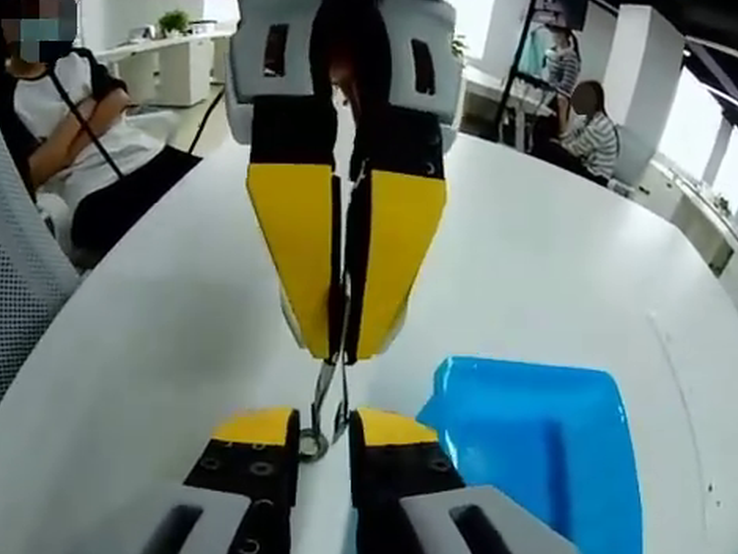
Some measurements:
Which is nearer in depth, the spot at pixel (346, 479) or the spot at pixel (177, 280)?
spot at pixel (346, 479)
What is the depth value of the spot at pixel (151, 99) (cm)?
252.2
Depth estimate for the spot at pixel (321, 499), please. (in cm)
13.3
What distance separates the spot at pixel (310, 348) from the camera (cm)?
7.7
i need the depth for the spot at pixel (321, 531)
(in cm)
12.1
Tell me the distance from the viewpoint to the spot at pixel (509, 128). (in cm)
197.8
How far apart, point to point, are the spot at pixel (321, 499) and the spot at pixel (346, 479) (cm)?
1.7
